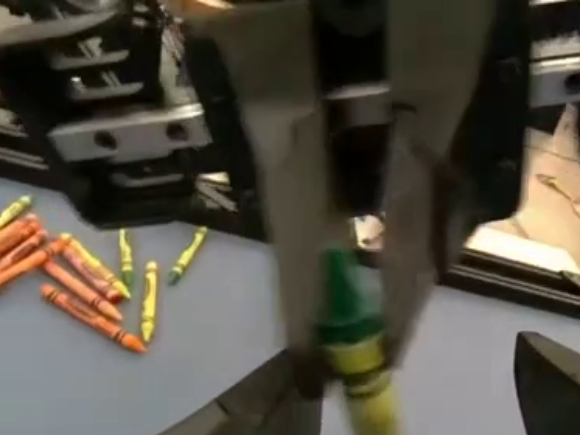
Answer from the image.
To get the orange crayon at (33,261) sliding toward the yellow-green crayon at (185,258), which side of it do I hit, left or right, camera view?

left

Cutting the photo along a vertical line between the orange crayon at (33,261) and the yellow-green crayon at (185,258), which half, left or right, would the yellow-green crayon at (185,258) end up in?

right

